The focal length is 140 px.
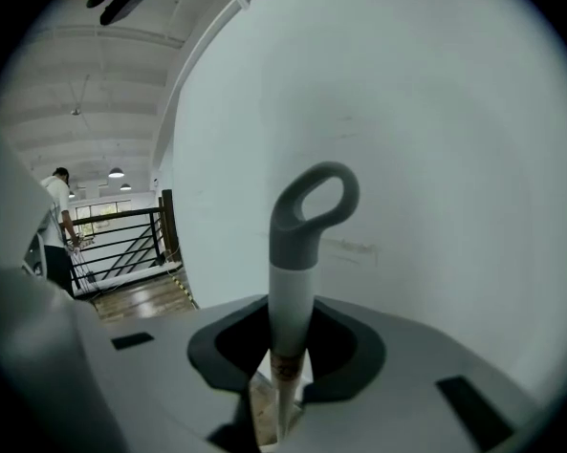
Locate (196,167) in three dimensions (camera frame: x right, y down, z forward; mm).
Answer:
(-412, -273, 598)

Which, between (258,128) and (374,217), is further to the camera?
(258,128)

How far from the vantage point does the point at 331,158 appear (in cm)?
20.8

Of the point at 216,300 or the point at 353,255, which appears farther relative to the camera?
the point at 216,300

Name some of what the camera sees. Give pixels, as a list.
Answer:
- broom (294, 262)

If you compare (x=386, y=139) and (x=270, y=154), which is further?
(x=270, y=154)

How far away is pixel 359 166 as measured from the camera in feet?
0.600

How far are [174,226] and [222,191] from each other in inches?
84.59

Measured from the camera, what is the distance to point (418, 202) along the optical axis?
0.461 ft

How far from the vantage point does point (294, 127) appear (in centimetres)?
23.9

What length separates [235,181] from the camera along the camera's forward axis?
388mm

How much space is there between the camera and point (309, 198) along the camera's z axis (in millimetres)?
244

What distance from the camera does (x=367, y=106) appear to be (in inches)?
6.04

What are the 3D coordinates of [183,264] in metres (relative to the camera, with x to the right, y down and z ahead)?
(-1.667, 0.631, 2.117)

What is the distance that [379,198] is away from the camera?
17.4 centimetres

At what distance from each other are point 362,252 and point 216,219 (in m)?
0.484

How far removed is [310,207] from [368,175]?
0.108m

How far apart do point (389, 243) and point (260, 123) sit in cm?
35.7
